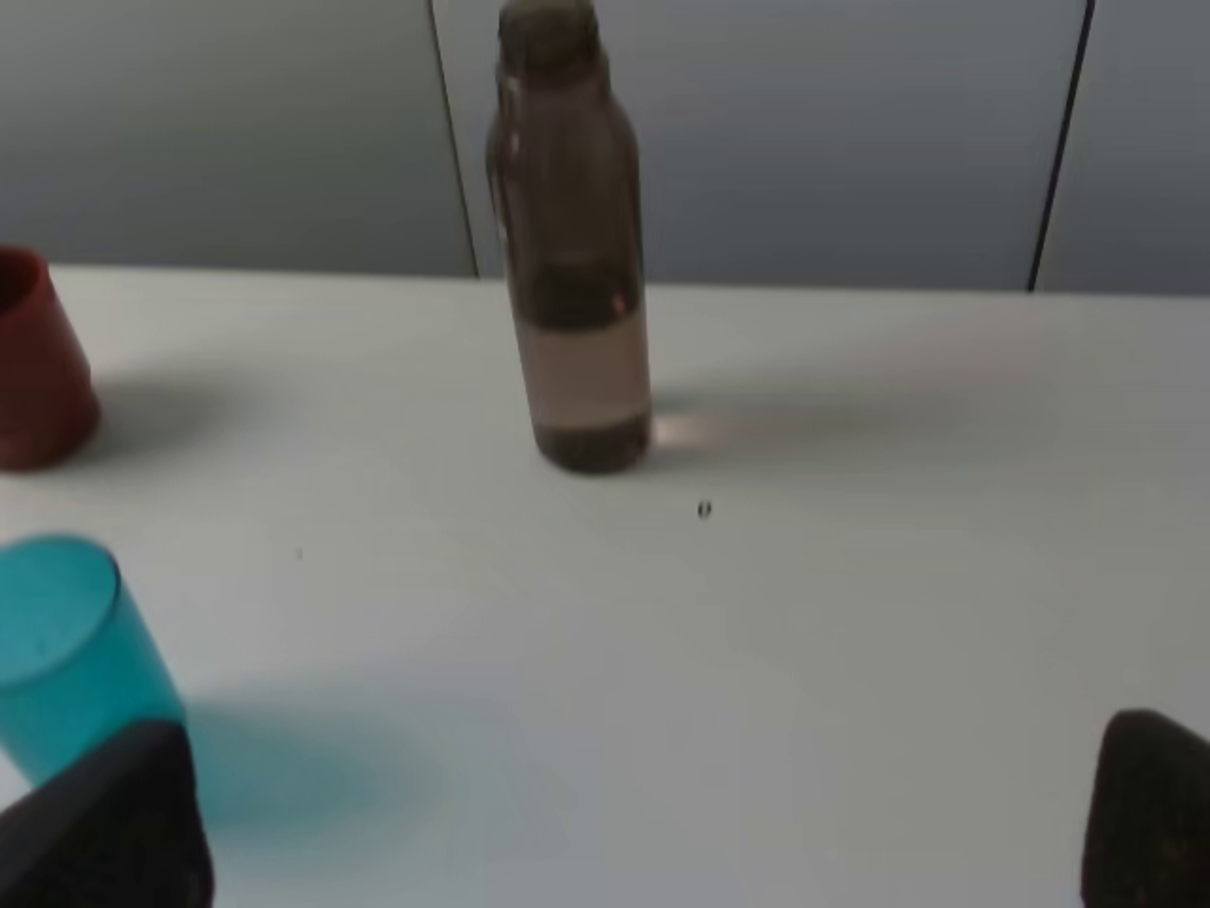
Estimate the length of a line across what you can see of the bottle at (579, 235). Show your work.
Real size ≈ 6.1 cm
Edges: (501, 239), (639, 232)
Apparent size = √((639 − 501)² + (239 − 232)²) = 138 px
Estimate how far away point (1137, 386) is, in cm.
60.4
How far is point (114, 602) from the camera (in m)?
0.392
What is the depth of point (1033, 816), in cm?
43.9
